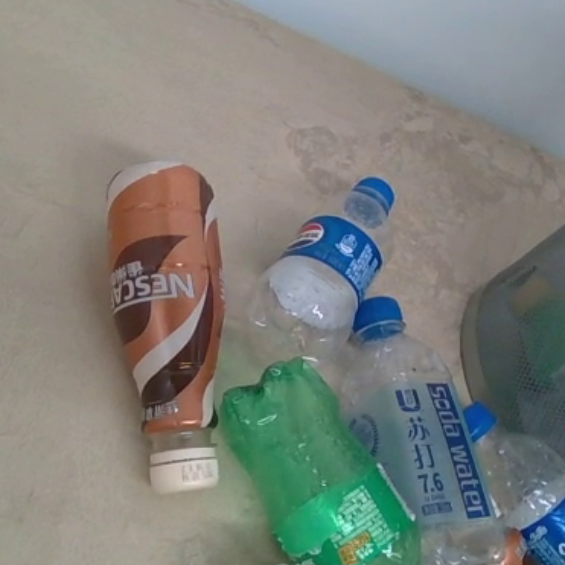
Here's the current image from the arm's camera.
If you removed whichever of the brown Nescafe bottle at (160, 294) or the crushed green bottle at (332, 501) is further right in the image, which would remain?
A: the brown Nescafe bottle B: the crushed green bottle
A
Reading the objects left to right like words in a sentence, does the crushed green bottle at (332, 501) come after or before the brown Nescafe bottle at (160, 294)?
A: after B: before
A
